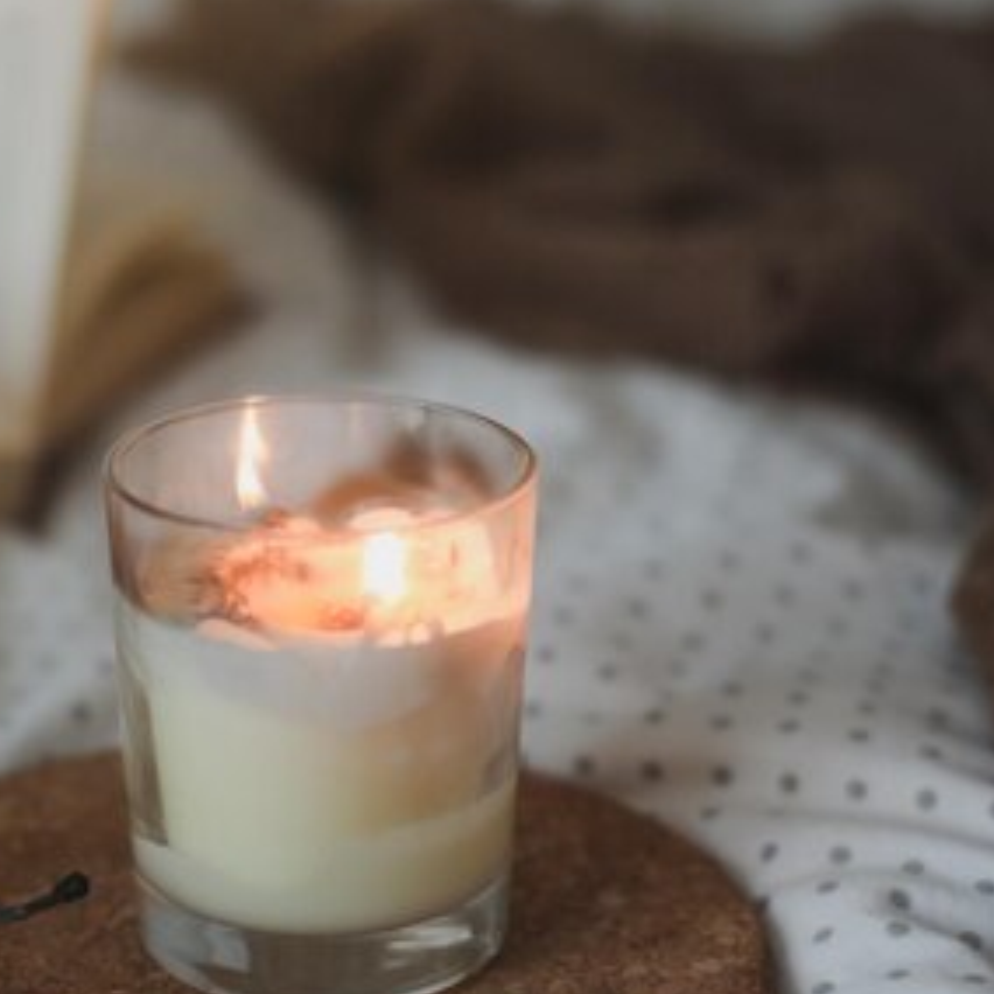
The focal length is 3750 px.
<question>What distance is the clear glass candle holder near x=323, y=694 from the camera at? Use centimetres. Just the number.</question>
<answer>64</answer>
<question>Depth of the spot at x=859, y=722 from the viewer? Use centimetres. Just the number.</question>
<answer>74</answer>
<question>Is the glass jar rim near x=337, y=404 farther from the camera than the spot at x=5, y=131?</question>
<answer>no</answer>
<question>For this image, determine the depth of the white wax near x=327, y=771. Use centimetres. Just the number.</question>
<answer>64</answer>
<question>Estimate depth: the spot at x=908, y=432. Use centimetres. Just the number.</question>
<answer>95</answer>
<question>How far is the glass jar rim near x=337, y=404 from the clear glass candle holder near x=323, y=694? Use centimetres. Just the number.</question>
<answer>8</answer>
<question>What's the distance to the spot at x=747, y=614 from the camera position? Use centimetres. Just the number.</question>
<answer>81</answer>
